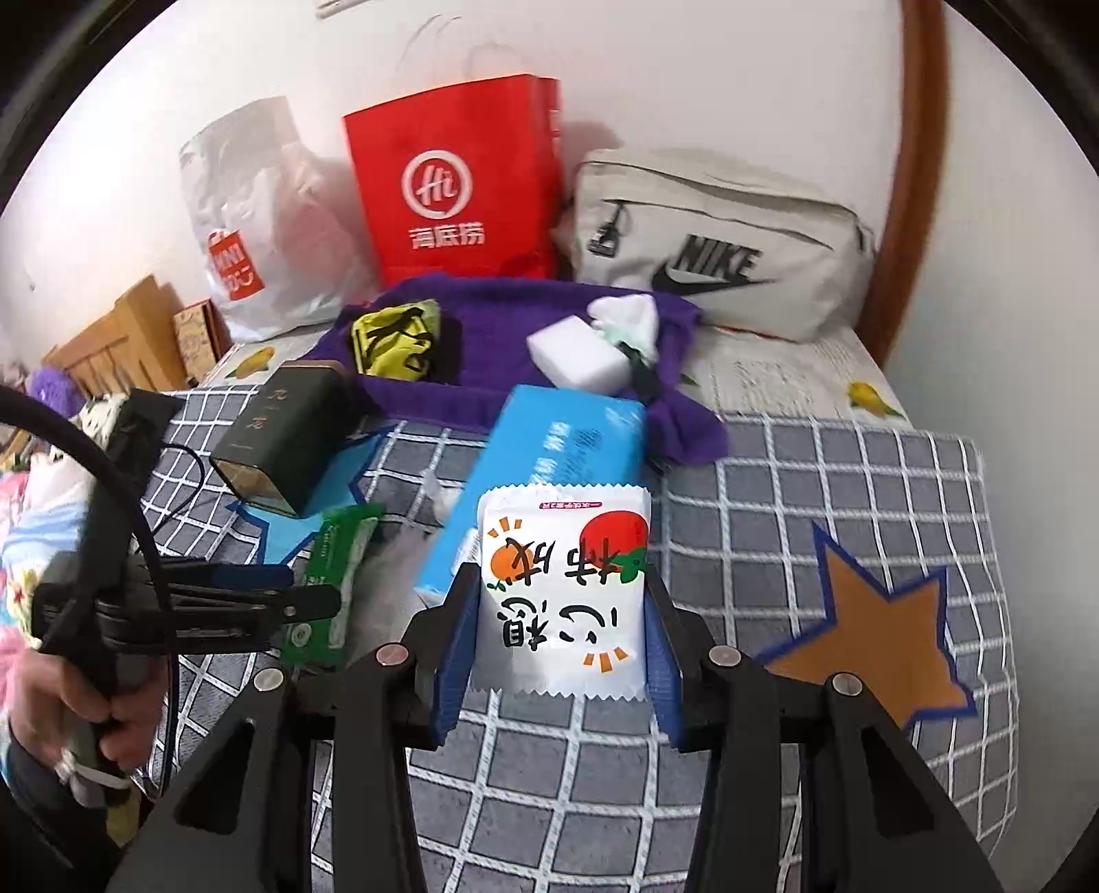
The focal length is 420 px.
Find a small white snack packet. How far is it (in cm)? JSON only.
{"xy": [562, 553], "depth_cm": 11.2}
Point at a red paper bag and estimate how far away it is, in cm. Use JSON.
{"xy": [455, 169], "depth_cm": 36.4}
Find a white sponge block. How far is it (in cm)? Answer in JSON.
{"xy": [570, 352], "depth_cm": 33.0}
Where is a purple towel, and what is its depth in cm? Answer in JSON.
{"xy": [494, 314], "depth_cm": 45.6}
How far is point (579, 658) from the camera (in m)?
0.103
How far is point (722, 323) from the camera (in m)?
0.433
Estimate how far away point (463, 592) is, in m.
0.103
